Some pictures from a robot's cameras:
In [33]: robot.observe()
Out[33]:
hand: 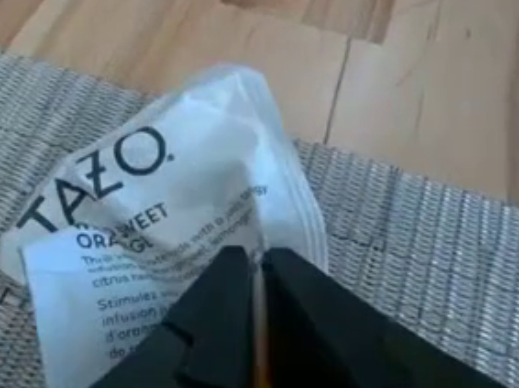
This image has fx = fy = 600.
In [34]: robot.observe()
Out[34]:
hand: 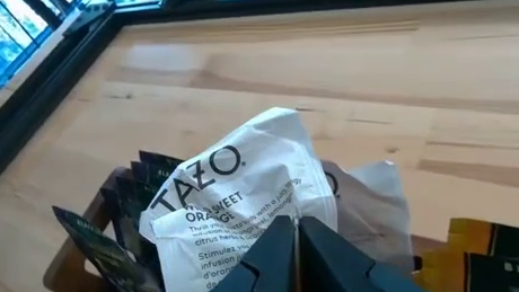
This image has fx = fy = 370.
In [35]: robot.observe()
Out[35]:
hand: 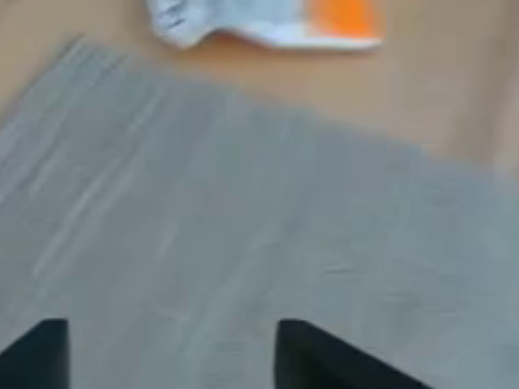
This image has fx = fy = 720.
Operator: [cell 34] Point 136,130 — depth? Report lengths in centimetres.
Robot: 33.5 centimetres, roughly.
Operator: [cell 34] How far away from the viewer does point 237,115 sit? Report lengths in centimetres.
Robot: About 28.8 centimetres.
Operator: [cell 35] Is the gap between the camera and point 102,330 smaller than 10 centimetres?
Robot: no
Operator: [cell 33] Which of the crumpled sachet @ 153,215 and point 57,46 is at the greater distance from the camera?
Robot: Point 57,46 lies farther out.
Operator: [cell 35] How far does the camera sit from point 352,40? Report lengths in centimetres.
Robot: 26.2 centimetres or so.
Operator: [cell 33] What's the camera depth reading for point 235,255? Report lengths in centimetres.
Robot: Its depth is about 10.1 centimetres.
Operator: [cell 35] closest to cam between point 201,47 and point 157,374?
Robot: It looks like point 157,374 is nearer.
